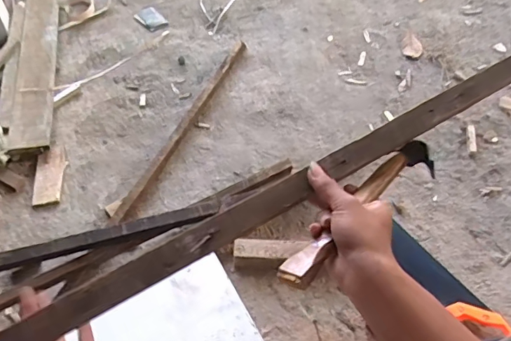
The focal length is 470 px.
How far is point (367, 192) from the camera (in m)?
0.483
